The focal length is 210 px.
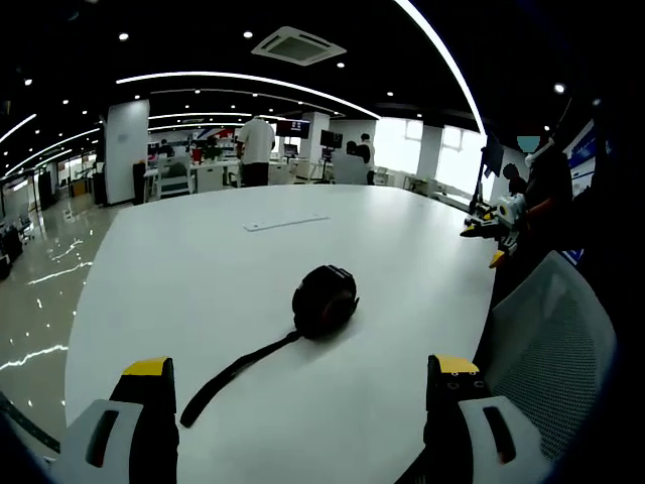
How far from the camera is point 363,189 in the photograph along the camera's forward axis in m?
1.326

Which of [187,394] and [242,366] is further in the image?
[242,366]

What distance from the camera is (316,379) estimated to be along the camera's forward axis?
210 millimetres

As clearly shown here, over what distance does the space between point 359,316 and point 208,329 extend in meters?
0.219

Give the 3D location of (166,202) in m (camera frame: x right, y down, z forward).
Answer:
(-0.641, -0.229, 0.759)

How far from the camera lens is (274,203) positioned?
802 mm

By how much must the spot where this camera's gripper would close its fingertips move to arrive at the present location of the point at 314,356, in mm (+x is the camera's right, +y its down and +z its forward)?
(-1, 65, 123)

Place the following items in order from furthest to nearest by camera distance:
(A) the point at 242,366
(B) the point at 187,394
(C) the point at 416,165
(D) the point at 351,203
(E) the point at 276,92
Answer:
(C) the point at 416,165, (E) the point at 276,92, (D) the point at 351,203, (A) the point at 242,366, (B) the point at 187,394

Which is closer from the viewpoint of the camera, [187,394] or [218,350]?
[187,394]

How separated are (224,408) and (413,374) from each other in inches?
8.75

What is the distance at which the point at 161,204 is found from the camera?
2.419ft

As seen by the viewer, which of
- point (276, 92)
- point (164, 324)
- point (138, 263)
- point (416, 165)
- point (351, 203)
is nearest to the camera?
point (164, 324)

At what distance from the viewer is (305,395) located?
190mm

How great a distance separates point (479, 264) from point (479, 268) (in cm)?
3.6

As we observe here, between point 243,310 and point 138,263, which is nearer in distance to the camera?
point 243,310

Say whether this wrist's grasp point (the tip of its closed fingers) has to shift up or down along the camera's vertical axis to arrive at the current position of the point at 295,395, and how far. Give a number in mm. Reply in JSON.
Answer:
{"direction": "down", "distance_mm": 90}

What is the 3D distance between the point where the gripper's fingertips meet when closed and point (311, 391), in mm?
119

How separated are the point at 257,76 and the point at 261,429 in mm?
5038

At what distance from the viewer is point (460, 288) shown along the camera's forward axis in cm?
39.0

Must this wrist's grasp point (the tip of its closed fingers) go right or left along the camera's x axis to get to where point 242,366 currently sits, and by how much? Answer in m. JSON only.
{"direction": "left", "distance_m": 0.084}

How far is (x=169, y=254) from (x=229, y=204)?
410 mm

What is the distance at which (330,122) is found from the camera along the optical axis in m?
6.746

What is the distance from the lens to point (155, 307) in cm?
26.2

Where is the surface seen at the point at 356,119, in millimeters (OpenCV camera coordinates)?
(1450, -4527, 6046)

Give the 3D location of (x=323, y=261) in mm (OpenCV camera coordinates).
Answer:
(20, 15, 440)

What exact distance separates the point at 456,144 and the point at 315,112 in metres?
4.388

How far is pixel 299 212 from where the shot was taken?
2.377 ft
